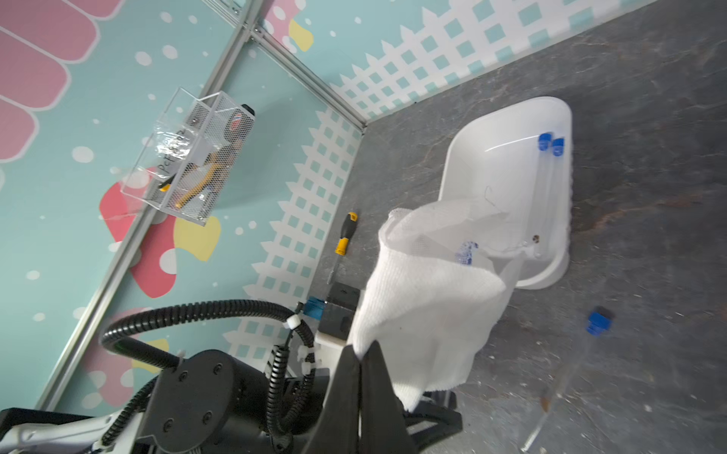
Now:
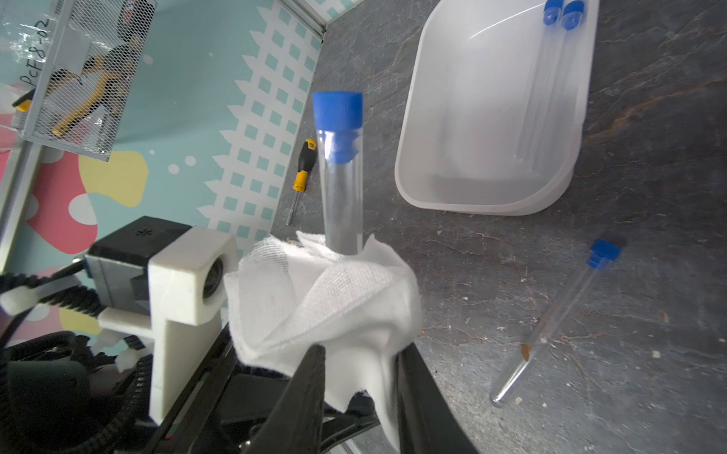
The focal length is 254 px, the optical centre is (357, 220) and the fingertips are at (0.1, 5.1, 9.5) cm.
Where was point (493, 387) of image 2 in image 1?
[520, 439]
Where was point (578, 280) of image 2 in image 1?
[582, 344]
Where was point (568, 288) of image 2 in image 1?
[574, 351]
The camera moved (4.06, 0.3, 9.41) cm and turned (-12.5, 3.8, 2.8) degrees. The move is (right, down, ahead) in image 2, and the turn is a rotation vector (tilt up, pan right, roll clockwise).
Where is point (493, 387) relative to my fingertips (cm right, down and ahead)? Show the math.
In image 1: (520, 439)
Lens distortion: small, but non-square pixels can throw off triangulation
Estimated depth ≈ 24.0 cm
Right of the camera ≈ 12.8 cm
Down from the camera ≈ 14.8 cm
From the fingertips = (right, down, depth) - fingertips = (12.8, 14.8, 24.0) - (0.1, 5.1, 9.5) = (12.7, 9.7, 14.5) cm
Would the fingertips close on that exact spot? no
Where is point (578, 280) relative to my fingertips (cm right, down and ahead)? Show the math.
In image 1: (582, 344)
Lens distortion: small
Corrected for the turn = (582, 344) rotated by (12.5, -3.8, -2.8) degrees = (543, 268)
Disparity in x = 543 - 578 = -35 px
Pixels from centre = 543 - 357 = 186 px
Depth = (focal length · move right - pixels from centre · move ahead) / disparity = (254 · 4.06 - 186 · 9.41) / (-35) = (1031.24 - 1750.26) / (-35) = -719.02 / (-35) = 20.5 cm
Right of the camera ≈ 17.8 cm
Down from the camera ≈ 4.6 cm
From the fingertips = (right, down, depth) - fingertips = (17.8, 4.6, 20.5) - (0.1, 5.1, 9.5) = (17.7, -0.5, 11.0) cm
Would the fingertips close on that exact spot? no
